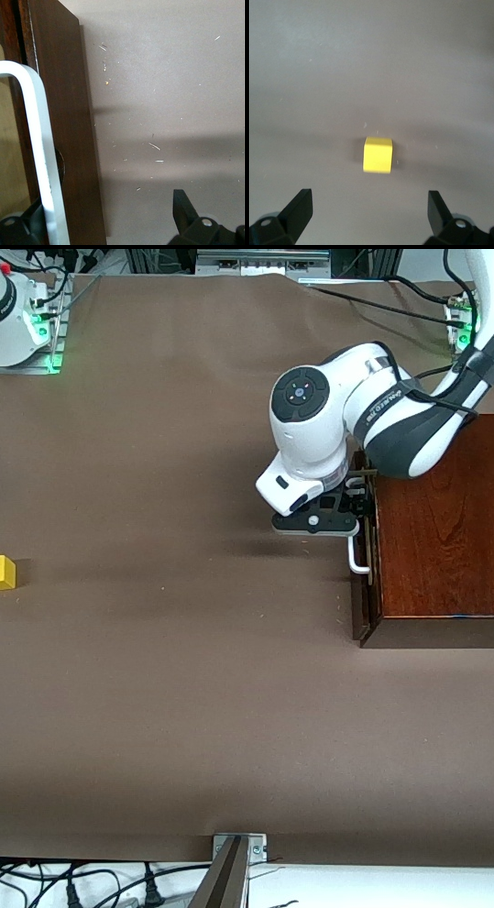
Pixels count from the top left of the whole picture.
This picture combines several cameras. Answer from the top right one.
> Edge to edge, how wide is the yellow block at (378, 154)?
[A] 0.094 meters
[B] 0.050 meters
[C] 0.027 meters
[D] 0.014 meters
[B]
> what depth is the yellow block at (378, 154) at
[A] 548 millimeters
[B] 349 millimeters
[B]
